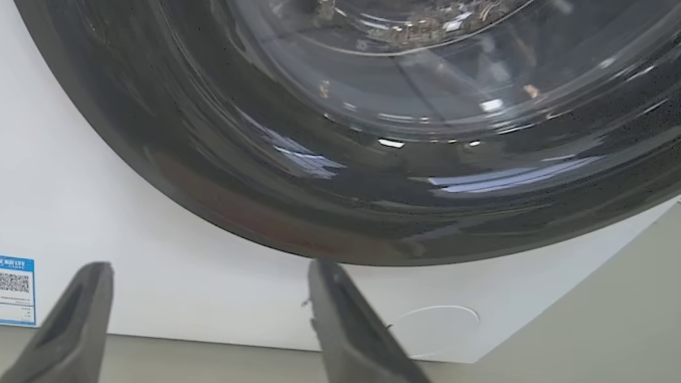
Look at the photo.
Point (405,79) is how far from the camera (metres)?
It's about 0.330 metres away.
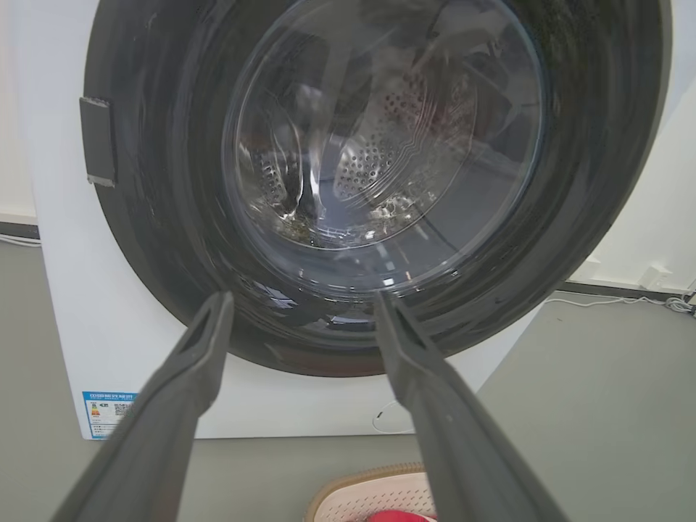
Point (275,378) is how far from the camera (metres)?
It's about 0.429 metres away.
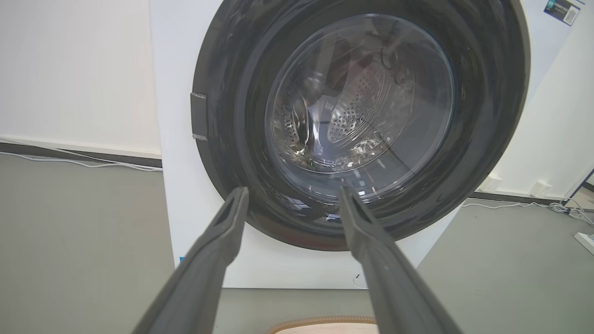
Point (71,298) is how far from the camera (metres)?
It's about 0.447 metres away.
